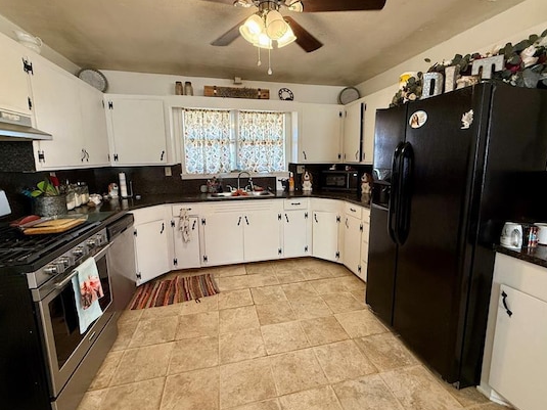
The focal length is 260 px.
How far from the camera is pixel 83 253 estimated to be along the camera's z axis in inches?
64.4

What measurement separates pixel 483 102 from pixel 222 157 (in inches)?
113

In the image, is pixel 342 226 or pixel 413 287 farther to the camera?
pixel 342 226

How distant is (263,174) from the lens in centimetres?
368

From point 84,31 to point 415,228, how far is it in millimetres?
3109

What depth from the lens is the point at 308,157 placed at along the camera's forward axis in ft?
11.8

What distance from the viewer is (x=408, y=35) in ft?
7.27

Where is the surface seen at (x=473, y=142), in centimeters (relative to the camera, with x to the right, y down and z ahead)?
(104, -33, 128)

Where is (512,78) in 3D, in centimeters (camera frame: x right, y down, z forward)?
(131, -70, 133)

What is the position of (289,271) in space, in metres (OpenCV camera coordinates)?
(0.21, 0.80, 3.22)

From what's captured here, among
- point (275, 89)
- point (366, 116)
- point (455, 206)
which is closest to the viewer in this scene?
point (455, 206)

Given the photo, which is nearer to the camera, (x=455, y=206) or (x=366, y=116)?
(x=455, y=206)

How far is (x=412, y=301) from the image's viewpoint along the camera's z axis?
1.81 meters

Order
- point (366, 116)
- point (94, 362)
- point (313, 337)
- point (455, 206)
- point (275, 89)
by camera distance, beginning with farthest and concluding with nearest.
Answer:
point (275, 89), point (366, 116), point (313, 337), point (94, 362), point (455, 206)

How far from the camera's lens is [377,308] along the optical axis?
2.22 metres

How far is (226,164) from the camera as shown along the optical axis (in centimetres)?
356

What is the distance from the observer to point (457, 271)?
4.68 ft

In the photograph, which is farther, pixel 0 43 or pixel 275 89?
pixel 275 89

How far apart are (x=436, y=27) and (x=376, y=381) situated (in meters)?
2.74

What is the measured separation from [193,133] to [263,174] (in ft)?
3.46

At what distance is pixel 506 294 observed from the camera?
136cm

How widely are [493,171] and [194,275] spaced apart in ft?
9.75

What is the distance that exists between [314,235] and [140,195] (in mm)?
2273
